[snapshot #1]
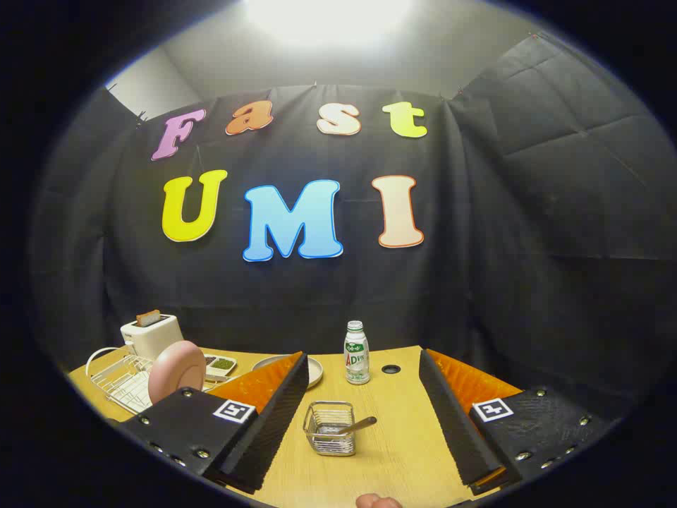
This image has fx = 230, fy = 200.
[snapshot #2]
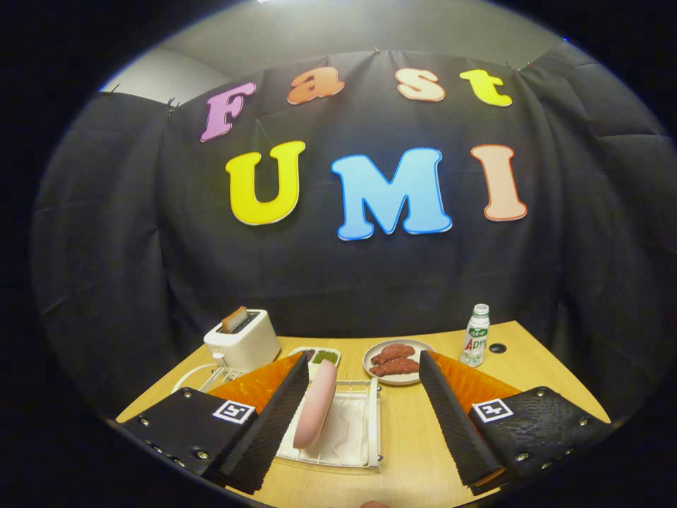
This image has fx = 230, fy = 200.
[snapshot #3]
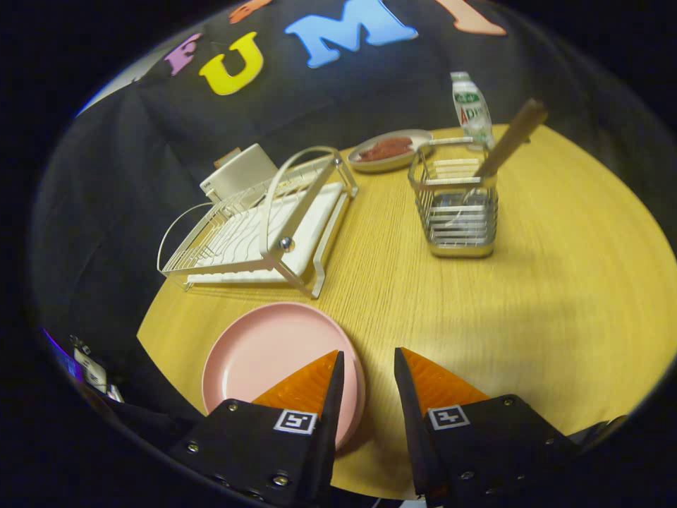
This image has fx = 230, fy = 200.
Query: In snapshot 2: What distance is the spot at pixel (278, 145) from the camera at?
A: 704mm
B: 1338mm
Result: A: 704mm
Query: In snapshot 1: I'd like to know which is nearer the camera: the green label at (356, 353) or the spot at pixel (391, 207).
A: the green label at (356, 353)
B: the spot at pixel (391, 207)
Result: A: the green label at (356, 353)
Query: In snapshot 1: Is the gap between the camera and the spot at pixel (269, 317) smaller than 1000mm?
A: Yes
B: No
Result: A: Yes
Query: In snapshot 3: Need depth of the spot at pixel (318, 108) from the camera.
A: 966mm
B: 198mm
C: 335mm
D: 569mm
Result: D: 569mm
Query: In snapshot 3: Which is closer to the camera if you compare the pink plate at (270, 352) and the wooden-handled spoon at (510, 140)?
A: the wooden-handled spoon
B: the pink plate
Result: A: the wooden-handled spoon
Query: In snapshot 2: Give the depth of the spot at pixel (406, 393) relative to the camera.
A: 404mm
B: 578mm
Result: A: 404mm
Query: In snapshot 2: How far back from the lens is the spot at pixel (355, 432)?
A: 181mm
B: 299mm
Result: B: 299mm
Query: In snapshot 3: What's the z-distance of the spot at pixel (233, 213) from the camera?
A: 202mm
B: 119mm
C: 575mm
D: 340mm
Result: C: 575mm
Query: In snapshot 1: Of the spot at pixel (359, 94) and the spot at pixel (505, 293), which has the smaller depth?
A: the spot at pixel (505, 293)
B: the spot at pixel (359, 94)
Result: A: the spot at pixel (505, 293)
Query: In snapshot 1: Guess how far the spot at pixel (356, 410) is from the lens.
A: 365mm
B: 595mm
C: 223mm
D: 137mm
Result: A: 365mm
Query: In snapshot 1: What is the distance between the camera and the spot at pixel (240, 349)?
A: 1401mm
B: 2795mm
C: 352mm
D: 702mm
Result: D: 702mm
